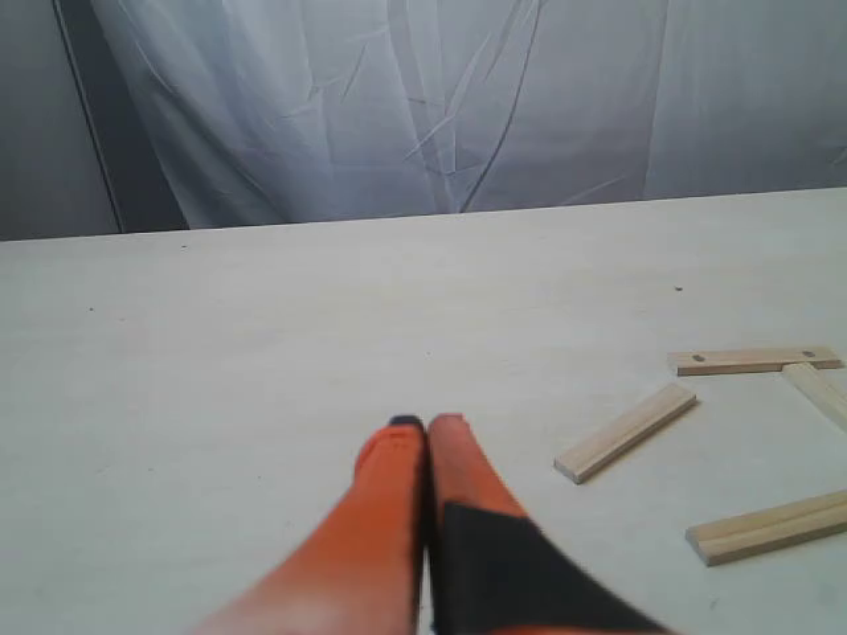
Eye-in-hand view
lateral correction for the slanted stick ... right
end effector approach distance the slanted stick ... 23.1 cm
